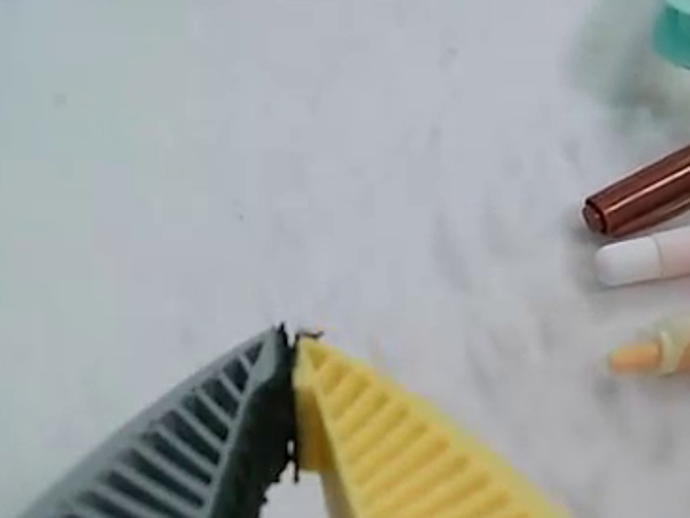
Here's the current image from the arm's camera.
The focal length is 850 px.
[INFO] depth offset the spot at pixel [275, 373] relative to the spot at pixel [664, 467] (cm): -7
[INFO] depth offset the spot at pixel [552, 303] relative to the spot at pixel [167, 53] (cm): -10
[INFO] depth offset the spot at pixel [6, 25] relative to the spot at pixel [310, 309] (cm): 12
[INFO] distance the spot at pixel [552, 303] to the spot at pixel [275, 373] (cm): 12
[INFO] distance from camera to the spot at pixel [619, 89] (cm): 26
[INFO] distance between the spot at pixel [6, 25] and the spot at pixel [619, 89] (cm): 26
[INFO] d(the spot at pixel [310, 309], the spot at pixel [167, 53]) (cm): 14
